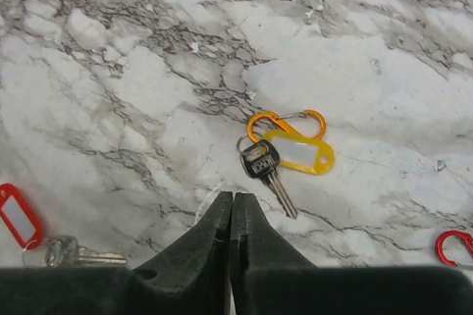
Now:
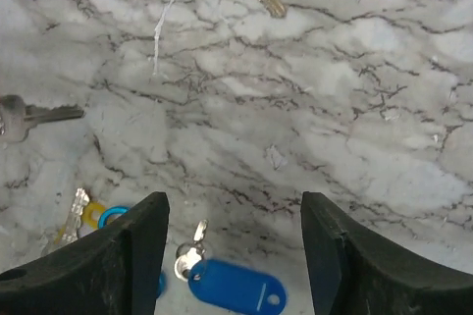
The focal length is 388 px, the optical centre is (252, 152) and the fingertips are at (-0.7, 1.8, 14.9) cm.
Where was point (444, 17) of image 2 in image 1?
[408, 239]
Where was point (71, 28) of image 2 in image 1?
[131, 194]
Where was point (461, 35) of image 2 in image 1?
[419, 254]
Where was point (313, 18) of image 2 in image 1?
[316, 222]
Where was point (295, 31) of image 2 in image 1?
[302, 230]
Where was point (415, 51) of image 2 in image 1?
[387, 260]
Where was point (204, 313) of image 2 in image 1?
out of view
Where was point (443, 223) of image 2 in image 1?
out of view
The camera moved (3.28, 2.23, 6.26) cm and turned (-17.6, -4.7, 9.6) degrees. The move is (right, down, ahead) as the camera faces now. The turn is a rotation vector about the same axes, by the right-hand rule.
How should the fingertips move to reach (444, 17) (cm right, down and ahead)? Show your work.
Same point in image 1: (408, 239)
Lens distortion: small
With the camera's turn undone = (408, 239) rotated by (17.6, 4.7, -9.6) degrees = (447, 89)
Disparity in y = 89 − 17 = 72 px
Pixels from centre = 89 − 152 = -63 px
Depth = (focal length × move down − pixels from centre × move ahead) / disparity = (388 × 2.23 − (-63) × 6.26) / 72 = (865.24 − (-394.38)) / 72 = 1259.62 / 72 = 17.5 cm
Right of the camera ≈ 8.8 cm
Down from the camera ≈ -6.2 cm
From the fingertips = (right, down, depth) − fingertips = (8.8, -6.2, 17.5) − (-0.7, 1.8, 14.9) = (9.5, -8.0, 2.6) cm
Between the fingers? no
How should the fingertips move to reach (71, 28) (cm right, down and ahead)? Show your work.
Same point in image 1: (131, 194)
Lens distortion: small
With the camera's turn undone = (131, 194) rotated by (17.6, 4.7, -9.6) degrees = (163, 91)
Disparity in x = 163 − 71 = 92 px
Pixels from centre = 163 − 252 = -89 px
Depth = (focal length × move right − pixels from centre × move ahead) / disparity = (388 × 3.28 − (-89) × 6.26) / 92 = (1272.64 − (-557.14)) / 92 = 1829.78 / 92 = 19.9 cm
Right of the camera = (x − centre x) × depth / focal length = (71 − 252) × 19.9 / 388 = -9.3 cm
Down from the camera = (y − centre y) × depth / focal length = (28 − 152) × 19.9 / 388 = -6.4 cm
From the fingertips = (right, down, depth) − fingertips = (-9.3, -6.4, 19.9) − (-0.7, 1.8, 14.9) = (-8.6, -8.2, 5.0) cm
Between the fingers? no
